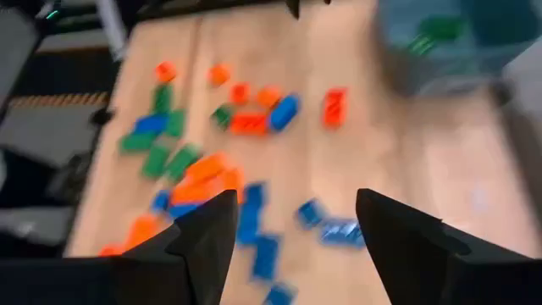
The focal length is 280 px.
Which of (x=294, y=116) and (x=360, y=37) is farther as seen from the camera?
(x=360, y=37)

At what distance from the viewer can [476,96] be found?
1.490 feet

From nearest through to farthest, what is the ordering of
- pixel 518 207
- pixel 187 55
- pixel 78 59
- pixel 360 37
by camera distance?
pixel 518 207 → pixel 360 37 → pixel 187 55 → pixel 78 59

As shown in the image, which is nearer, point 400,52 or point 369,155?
point 400,52

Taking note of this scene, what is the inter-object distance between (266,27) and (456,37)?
36.7 cm

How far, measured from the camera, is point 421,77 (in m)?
0.41

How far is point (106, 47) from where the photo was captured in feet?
6.32

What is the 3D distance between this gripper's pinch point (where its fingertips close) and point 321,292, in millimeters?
326

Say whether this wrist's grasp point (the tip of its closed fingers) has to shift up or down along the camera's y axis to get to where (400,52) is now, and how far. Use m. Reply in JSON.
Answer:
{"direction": "up", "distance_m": 0.163}

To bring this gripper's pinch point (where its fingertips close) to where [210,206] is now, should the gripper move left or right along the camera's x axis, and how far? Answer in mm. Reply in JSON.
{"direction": "left", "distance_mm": 31}

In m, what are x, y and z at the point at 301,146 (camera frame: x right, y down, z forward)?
(0.050, -0.014, 0.472)

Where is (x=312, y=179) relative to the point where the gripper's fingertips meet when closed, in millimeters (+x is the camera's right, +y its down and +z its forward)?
(54, 22, 337)

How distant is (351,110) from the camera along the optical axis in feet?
1.58

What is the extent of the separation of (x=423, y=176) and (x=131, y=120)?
0.55 m

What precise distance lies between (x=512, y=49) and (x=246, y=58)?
1.404 ft

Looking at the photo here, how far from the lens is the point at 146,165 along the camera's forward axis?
48.9cm

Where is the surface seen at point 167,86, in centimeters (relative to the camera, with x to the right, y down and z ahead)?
(-21.6, -13.8, 56.4)

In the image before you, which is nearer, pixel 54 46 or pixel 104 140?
pixel 104 140

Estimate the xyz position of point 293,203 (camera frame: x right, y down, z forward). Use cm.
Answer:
(3.3, 7.8, 43.5)

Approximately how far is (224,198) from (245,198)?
0.35 m

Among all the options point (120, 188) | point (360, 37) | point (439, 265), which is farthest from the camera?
point (360, 37)

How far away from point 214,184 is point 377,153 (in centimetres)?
27.2

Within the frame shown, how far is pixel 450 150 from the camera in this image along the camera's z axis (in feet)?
1.40

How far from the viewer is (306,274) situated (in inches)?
15.42

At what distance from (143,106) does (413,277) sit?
1.958 ft

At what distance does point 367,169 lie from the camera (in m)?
0.44

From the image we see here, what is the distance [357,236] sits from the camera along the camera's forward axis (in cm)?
39.0
